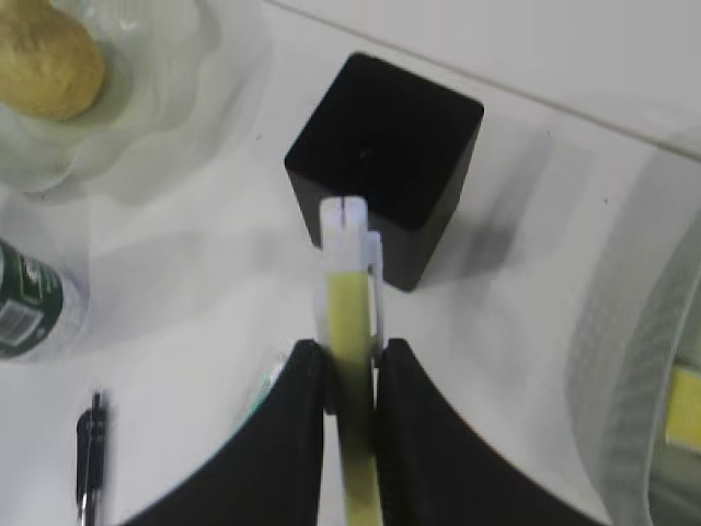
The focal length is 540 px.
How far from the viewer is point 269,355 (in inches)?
12.77

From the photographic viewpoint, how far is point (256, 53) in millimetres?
408

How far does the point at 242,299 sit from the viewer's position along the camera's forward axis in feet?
1.111

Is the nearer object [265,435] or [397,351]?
[265,435]

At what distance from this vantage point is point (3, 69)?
13.51 inches

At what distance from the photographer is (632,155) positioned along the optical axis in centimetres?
35.1

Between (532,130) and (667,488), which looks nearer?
(667,488)

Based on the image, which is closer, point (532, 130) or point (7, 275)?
point (7, 275)

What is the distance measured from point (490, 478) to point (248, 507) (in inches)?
1.18

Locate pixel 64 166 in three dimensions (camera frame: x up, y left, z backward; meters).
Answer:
(0.053, 0.202, -0.378)

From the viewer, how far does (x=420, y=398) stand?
3.53 inches

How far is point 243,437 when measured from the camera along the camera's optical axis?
80mm

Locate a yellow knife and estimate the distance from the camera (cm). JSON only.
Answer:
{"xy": [348, 318], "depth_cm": 10.4}

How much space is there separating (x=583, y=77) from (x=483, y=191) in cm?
11.2

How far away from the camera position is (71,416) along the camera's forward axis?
322mm

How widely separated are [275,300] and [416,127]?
0.476ft

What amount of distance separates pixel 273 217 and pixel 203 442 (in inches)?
5.63

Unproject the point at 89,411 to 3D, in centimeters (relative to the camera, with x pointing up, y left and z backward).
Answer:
(-9.8, 15.2, -31.4)
